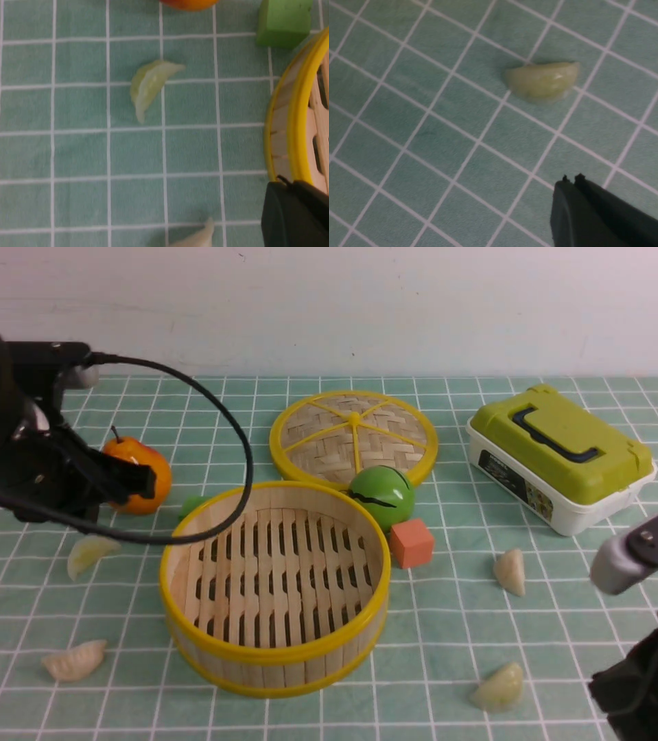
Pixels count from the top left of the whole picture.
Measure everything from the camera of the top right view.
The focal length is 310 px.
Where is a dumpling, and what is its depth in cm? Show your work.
Pixel: (542, 80)
Edges: (506, 87), (576, 79)
Size in the image = sqrt((576 - 506)**2 + (87 - 79)**2) = 70 px
Actual size ~ 5.3 cm
Distance from the camera = focal length * actual size / size in the image = 310 * 5.3 / 70 = 23.5 cm
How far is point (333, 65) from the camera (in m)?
0.28
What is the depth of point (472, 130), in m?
0.26
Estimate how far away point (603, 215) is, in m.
0.09
